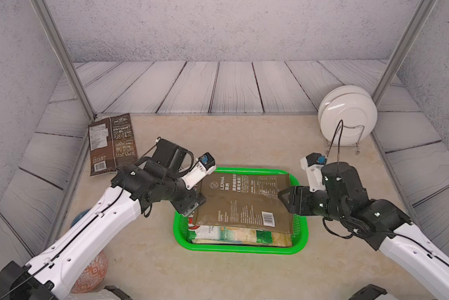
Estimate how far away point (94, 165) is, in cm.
104.2
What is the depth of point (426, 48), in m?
0.928
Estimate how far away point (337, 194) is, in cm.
58.9
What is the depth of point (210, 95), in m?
1.194
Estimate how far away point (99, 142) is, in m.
1.124
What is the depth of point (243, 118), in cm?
122.6
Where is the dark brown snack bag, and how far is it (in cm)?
(114, 132), 115.5 cm
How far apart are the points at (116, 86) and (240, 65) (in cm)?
50.1
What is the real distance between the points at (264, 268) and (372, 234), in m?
0.396
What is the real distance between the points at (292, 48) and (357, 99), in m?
0.289
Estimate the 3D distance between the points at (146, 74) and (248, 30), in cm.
41.8
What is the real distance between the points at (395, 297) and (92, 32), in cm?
112.1
